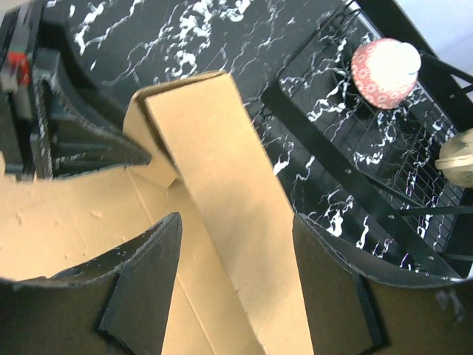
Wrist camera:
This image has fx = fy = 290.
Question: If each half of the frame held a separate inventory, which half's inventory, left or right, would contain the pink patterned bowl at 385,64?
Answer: Right.

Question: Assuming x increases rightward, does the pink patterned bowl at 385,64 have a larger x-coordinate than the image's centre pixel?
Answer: Yes.

